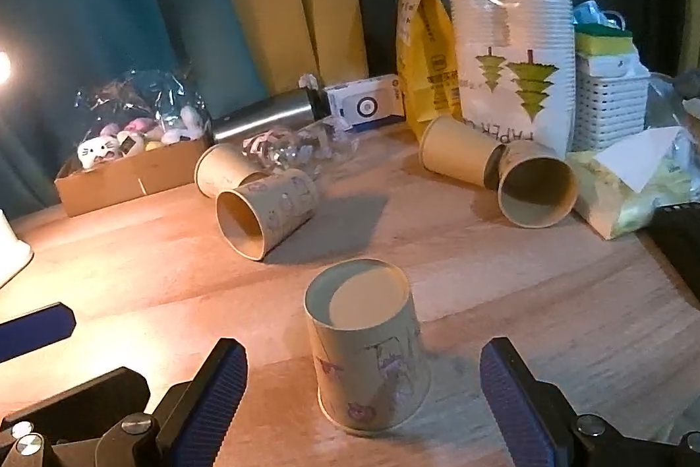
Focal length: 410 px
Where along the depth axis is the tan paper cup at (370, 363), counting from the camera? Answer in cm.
Approximately 19.0 cm.
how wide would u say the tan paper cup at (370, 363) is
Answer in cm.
That'd be about 5.5 cm.
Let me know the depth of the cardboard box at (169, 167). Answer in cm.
Somewhere near 53.4 cm.
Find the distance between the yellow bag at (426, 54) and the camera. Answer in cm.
48.2 cm from the camera.
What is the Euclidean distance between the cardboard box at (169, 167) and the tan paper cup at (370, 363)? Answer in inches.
Close to 18.6 in.
